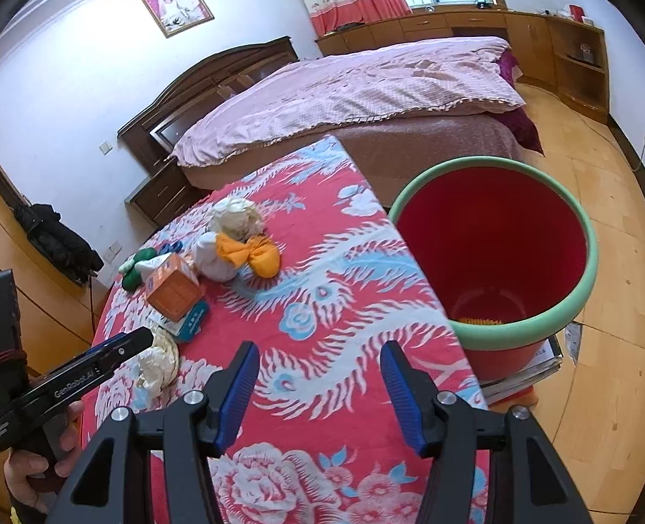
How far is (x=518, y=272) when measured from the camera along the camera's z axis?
0.349 meters

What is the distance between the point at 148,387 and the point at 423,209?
0.376 meters

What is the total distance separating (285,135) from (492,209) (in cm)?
80.6

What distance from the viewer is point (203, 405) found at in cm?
7.0

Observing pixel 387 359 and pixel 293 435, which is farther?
pixel 293 435

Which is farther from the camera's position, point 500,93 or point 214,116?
point 214,116

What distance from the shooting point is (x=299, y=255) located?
0.268m

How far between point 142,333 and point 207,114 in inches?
89.94

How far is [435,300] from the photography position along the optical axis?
0.177 m

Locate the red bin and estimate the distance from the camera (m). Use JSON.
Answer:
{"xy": [492, 255], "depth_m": 0.369}

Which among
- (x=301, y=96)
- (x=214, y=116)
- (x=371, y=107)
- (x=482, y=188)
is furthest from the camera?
(x=214, y=116)

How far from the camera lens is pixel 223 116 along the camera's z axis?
1577mm

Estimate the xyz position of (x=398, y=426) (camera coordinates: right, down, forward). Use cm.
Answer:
(4.6, 9.6, 13.2)

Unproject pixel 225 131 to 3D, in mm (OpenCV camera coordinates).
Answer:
(-525, -728, 1280)

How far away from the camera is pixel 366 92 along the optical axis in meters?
0.726

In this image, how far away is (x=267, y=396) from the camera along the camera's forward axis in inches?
7.06

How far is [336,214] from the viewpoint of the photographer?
0.949 ft

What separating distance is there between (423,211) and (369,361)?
23.5 cm
